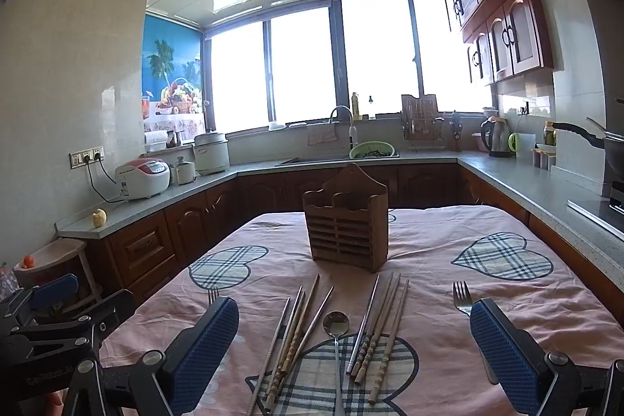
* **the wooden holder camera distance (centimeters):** 49.1
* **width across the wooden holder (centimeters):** 16.1
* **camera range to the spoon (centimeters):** 35.6
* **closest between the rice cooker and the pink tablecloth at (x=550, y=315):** pink tablecloth
